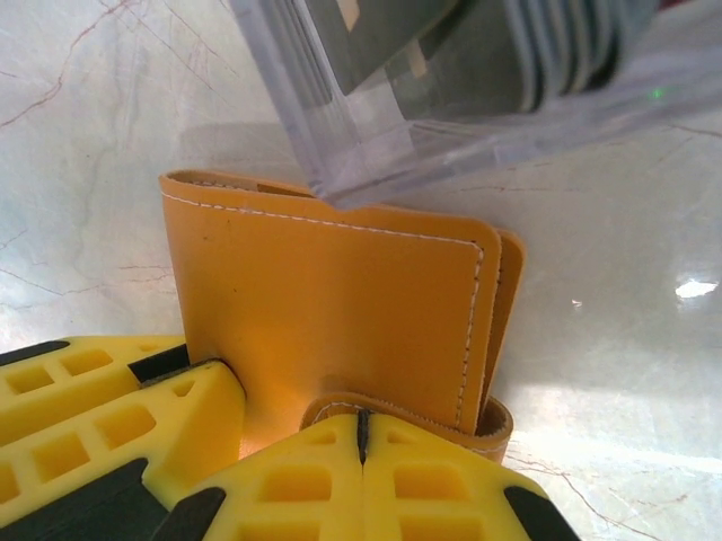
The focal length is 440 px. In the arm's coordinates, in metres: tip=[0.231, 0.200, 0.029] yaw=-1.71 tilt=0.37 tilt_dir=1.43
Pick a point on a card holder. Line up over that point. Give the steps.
Card holder: at (337, 304)
Going straight down, the gripper lands at: (394, 374)
Gap right in the image ≈ -0.007 m
Gap up in the image ≈ 0.028 m
Image right, in the arm's axes = (cos(yaw), sin(yaw)) = (cos(-1.71), sin(-1.71)) = (-0.139, -0.990)
Image up, in the arm's axes = (-sin(yaw), cos(yaw)) = (0.990, -0.139)
Move = gap right × image right + gap up × image up = -0.007 × (-0.139, -0.990) + 0.028 × (0.990, -0.139) = (0.029, 0.003) m
Target = tip + move = (0.231, 0.200) + (0.029, 0.003) = (0.260, 0.203) m
Length of the move = √(0.029² + 0.003²) = 0.029 m
Lined up before the move (within 0.02 m)? 0.029 ≥ 0.02, so no
